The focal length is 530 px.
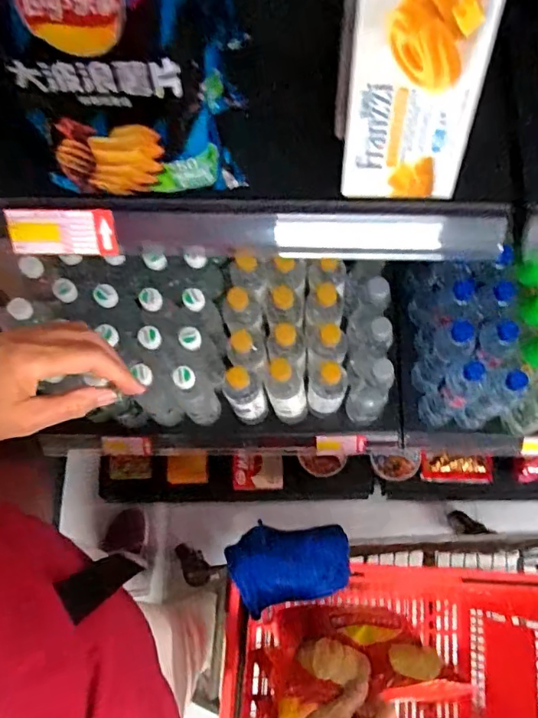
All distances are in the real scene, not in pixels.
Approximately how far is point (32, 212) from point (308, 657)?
1.784ft

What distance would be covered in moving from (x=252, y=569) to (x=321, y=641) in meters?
0.12

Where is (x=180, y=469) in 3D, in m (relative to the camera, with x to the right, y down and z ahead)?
(-0.213, 0.281, 1.291)

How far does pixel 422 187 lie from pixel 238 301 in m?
0.46

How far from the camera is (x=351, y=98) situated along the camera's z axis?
1.366 feet

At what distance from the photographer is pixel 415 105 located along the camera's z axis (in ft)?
1.37

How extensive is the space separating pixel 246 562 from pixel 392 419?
45.8 centimetres

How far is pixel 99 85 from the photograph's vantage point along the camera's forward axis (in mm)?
391

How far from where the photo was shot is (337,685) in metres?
0.54

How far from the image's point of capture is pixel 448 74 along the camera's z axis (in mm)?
395

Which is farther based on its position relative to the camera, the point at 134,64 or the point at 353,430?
the point at 353,430

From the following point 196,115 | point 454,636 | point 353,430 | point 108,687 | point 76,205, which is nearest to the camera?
point 108,687

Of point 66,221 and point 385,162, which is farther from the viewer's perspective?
point 66,221

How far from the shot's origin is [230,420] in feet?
3.34

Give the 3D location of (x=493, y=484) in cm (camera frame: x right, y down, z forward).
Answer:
(57.2, 32.7, 128.3)

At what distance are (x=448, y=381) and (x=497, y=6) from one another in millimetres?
558

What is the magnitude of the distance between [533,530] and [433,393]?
61.8 cm

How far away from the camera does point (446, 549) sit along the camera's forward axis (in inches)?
36.03

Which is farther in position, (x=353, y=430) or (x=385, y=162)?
(x=353, y=430)

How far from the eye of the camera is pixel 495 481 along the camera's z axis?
4.220ft

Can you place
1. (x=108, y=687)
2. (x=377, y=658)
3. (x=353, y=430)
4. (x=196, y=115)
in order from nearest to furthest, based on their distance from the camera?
(x=108, y=687) → (x=196, y=115) → (x=377, y=658) → (x=353, y=430)

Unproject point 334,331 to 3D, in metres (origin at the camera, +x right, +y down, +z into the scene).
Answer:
(0.108, -0.037, 0.855)

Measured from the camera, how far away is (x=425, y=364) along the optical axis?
93.0cm
